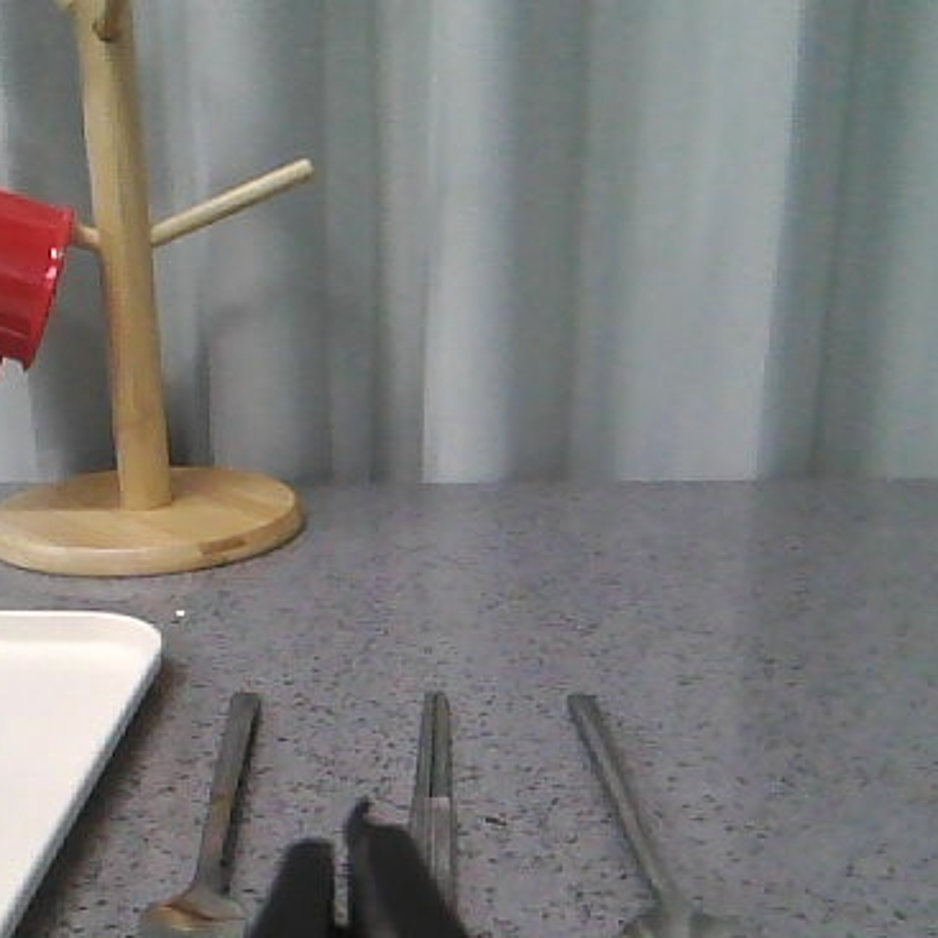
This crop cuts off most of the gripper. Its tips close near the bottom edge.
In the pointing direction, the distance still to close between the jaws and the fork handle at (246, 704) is 27.3 centimetres.
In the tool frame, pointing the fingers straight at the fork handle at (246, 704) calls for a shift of 3.1 centimetres to the left and 11.0 centimetres down.
